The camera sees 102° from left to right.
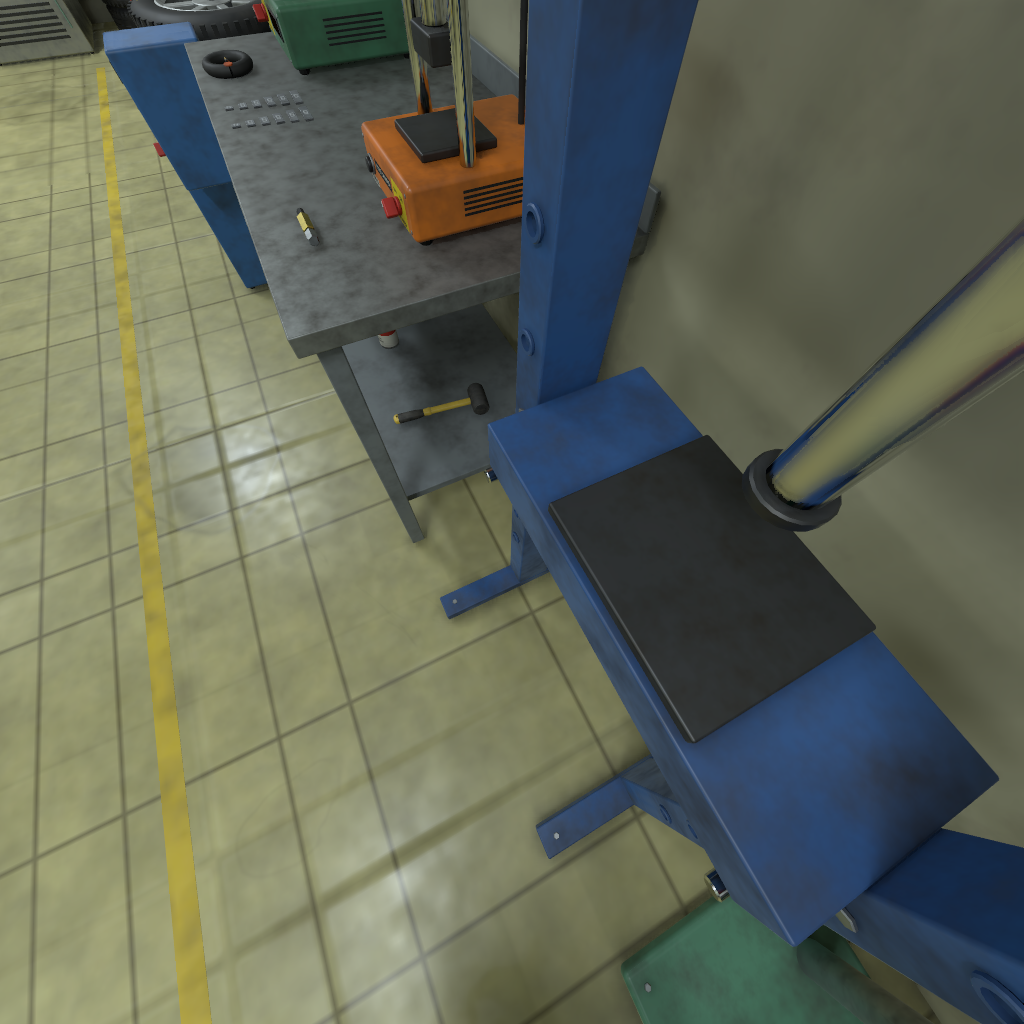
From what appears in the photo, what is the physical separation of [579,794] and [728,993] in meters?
0.464

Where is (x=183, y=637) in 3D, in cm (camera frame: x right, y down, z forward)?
(-102.0, 39.0, 127.5)

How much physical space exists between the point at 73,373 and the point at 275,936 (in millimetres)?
2226

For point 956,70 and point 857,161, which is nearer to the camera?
point 956,70

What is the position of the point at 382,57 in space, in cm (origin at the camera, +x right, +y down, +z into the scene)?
(-36.4, -127.6, 115.3)

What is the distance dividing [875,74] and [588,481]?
52.0 centimetres

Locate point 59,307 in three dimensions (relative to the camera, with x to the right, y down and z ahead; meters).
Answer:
(-2.157, -0.975, 1.958)

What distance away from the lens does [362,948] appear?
0.961 metres

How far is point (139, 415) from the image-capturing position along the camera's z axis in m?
1.668

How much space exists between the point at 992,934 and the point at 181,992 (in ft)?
4.862

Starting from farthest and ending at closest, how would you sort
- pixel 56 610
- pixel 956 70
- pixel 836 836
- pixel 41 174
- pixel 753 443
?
pixel 41 174 → pixel 56 610 → pixel 753 443 → pixel 956 70 → pixel 836 836

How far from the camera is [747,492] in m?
0.315

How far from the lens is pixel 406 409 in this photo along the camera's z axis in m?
1.409

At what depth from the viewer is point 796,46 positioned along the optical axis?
0.484 metres

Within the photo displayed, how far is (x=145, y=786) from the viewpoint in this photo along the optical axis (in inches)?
43.25

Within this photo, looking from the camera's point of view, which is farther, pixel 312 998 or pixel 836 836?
pixel 312 998

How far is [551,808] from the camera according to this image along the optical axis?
3.576 feet

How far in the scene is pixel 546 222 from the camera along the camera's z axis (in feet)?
1.265

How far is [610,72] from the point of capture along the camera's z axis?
0.296 metres

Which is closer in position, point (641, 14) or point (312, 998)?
point (641, 14)

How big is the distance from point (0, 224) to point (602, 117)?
3701 millimetres

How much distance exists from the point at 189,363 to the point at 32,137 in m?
2.680

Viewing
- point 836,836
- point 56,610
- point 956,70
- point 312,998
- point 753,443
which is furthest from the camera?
point 56,610
